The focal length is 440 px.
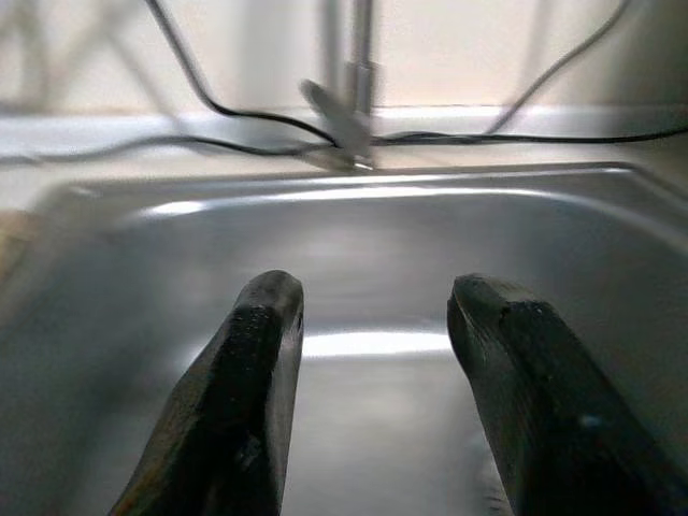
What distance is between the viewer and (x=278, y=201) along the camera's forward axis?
1.211 ft

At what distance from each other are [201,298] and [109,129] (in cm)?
19.1

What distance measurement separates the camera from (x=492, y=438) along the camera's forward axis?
7.8cm

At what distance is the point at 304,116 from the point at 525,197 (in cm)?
22.8

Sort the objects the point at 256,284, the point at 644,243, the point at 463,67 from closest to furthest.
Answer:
the point at 256,284, the point at 644,243, the point at 463,67

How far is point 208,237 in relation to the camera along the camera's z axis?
1.205 feet

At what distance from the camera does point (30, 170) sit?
15.28 inches

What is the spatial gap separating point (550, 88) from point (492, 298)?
46.0cm

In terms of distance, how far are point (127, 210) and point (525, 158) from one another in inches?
14.76

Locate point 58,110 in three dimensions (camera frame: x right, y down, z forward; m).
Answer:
(-0.272, -0.134, 0.409)

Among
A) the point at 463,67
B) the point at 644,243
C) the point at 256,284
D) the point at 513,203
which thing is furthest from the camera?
the point at 463,67

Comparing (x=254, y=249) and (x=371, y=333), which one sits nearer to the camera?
(x=254, y=249)

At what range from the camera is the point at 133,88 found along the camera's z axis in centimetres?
40.7

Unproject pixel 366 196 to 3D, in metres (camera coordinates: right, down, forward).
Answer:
(0.021, -0.048, 0.379)

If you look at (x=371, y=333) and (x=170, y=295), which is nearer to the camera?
(x=170, y=295)

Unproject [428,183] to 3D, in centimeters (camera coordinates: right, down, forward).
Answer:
(7.8, -6.1, 38.9)

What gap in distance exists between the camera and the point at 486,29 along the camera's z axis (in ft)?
1.361

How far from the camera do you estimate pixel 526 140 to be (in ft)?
1.517

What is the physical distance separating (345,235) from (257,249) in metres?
0.081

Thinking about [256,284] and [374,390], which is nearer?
[256,284]

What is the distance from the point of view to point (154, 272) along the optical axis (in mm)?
356

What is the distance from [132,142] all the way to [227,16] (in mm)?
151

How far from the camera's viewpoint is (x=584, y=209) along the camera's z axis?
0.369 m
